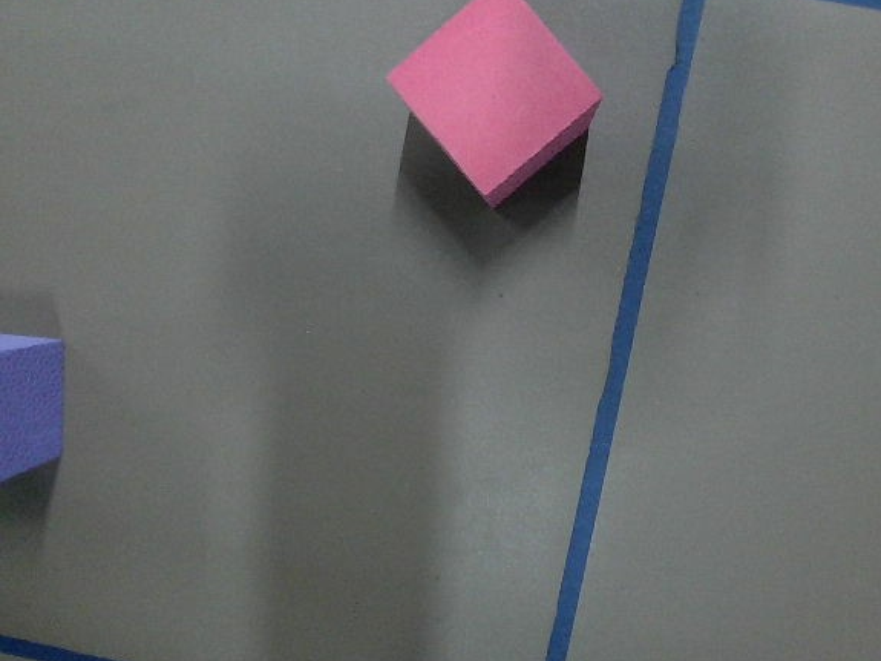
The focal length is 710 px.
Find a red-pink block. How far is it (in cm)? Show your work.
Pixel: (494, 83)
Edge pixels: (437, 141), (558, 40)
Apparent size = √((558 - 437)² + (141 - 40)²) = 158 px
Real size ≈ 6.0 cm
Depth = focal length · real size / apparent size = 710 · 6.0 / 158 = 27.0 cm
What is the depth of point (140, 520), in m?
0.365
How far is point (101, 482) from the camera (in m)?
0.365
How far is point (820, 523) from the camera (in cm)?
34.3
